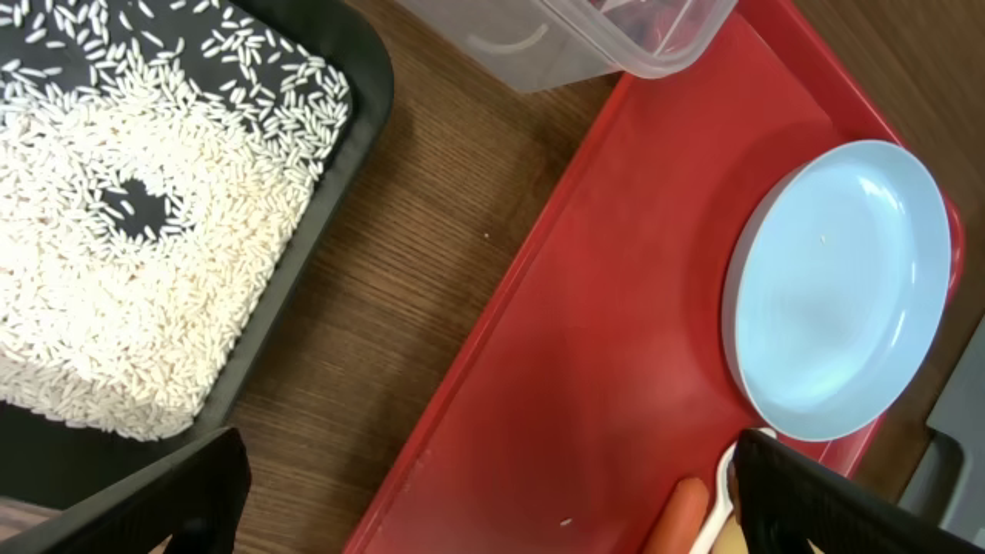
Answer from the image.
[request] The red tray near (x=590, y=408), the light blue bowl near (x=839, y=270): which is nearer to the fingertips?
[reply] The red tray.
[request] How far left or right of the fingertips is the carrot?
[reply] Right: 4.3 inches.
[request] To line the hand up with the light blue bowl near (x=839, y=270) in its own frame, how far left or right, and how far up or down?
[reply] Right: 8.8 inches and down: 2.5 inches.
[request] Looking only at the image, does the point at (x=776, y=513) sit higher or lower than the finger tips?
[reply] Lower.
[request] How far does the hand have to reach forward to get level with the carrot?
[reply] 5.0 inches.
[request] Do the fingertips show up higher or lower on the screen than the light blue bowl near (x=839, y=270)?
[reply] Lower.
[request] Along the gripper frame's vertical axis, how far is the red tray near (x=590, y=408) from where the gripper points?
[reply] Down: 4.3 inches.
